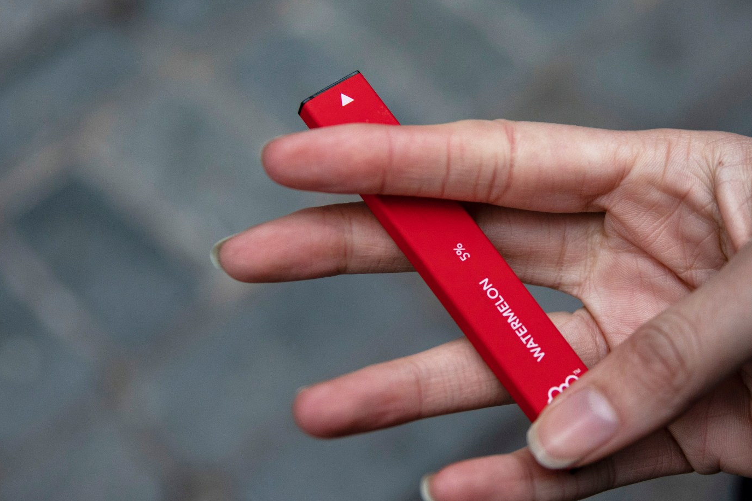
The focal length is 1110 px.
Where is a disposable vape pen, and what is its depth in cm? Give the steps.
Position in the image: (461, 268)
Opposite edges: (324, 88), (556, 394)
Size in pixels = sqrt((556 - 324)**2 + (394 - 88)**2) = 384 px
True size ~ 7.6 cm
Depth = focal length * true size / size in pixels = 1110 * 7.6 / 384 = 22.0 cm
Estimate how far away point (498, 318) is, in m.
0.221
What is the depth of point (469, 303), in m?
0.221
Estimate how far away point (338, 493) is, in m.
0.325
